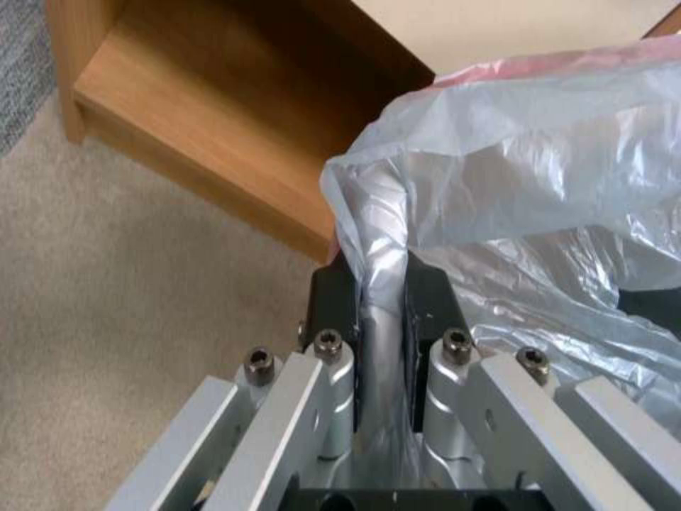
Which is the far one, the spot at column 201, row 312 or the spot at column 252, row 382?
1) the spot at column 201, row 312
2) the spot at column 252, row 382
1
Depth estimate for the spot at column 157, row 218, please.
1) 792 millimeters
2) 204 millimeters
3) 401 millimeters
3
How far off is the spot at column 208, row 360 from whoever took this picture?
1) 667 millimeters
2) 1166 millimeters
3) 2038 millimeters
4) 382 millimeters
4
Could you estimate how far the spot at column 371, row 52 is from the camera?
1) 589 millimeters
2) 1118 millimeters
1
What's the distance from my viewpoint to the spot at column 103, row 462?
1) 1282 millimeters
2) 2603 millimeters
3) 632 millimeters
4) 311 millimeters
4
